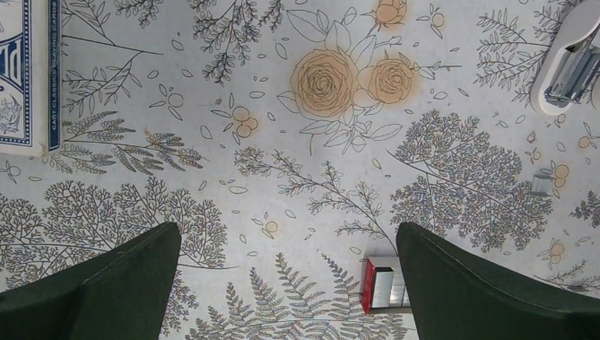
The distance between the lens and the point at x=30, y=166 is 8 in.
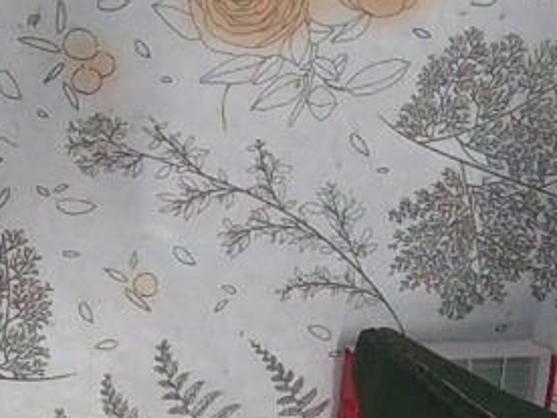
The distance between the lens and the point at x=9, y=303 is 10 in.
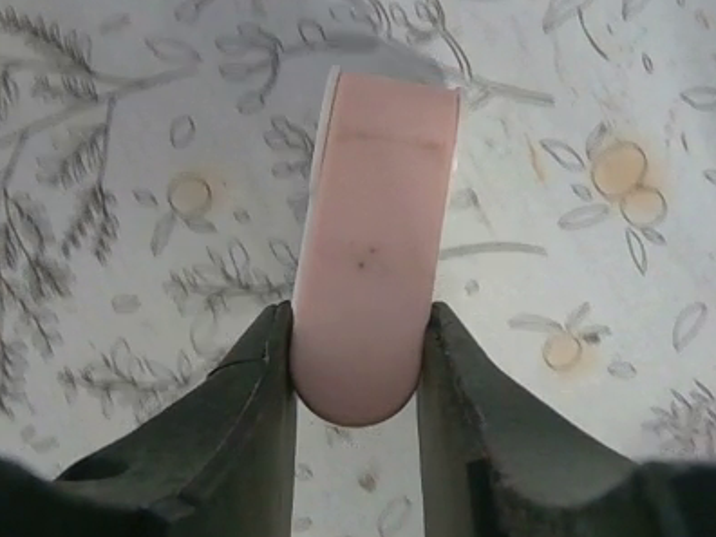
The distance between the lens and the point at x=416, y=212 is 5 in.
